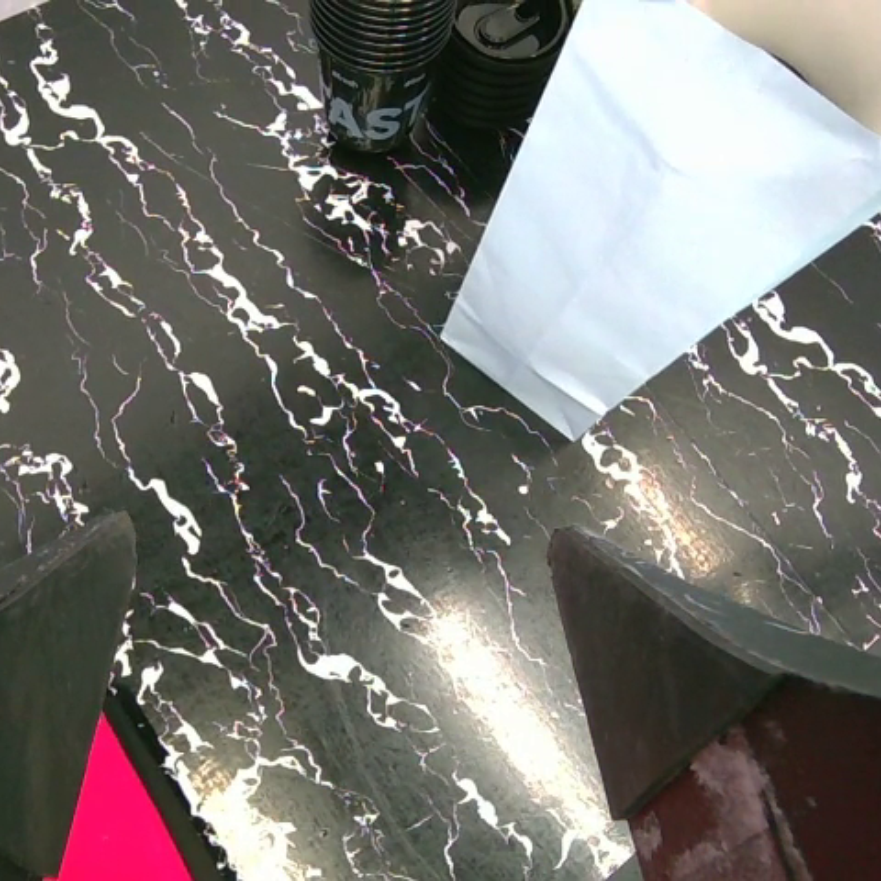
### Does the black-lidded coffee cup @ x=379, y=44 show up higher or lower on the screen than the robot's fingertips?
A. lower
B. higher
B

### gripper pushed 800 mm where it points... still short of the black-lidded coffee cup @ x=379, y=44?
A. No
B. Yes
A

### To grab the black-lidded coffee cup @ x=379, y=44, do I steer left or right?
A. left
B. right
B

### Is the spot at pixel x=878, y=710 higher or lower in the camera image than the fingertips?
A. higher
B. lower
B

